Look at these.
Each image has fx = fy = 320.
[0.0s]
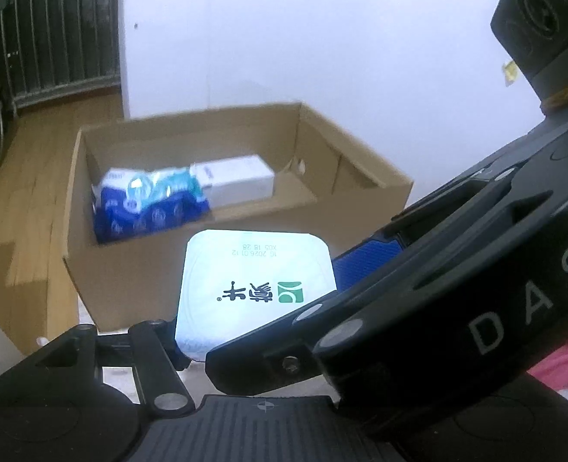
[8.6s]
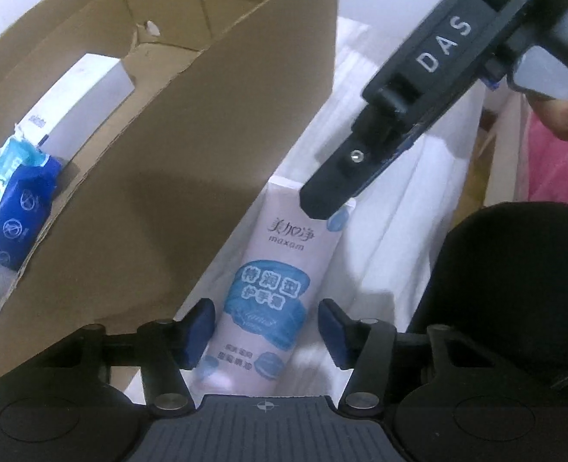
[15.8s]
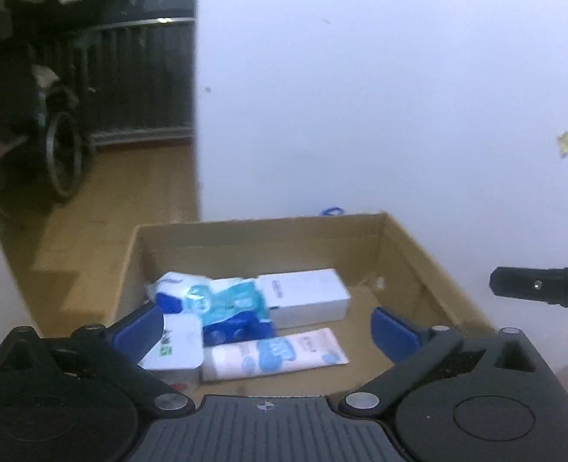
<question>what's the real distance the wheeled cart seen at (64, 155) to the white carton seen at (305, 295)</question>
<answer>~1719 mm.</answer>
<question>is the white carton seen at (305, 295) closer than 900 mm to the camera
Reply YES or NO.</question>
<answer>YES.</answer>
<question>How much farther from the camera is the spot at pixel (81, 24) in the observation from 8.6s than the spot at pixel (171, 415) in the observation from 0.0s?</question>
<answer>140 mm.</answer>
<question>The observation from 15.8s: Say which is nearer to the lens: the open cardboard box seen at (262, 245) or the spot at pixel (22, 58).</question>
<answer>The open cardboard box seen at (262, 245).</answer>
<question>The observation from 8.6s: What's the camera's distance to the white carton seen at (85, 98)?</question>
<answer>~200 mm.</answer>
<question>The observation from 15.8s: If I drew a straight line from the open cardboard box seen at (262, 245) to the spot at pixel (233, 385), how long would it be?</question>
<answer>~178 mm.</answer>
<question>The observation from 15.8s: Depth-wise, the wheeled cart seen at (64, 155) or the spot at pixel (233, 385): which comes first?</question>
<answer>The spot at pixel (233, 385).</answer>
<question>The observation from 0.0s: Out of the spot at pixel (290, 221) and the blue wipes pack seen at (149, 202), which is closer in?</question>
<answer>The spot at pixel (290, 221).</answer>
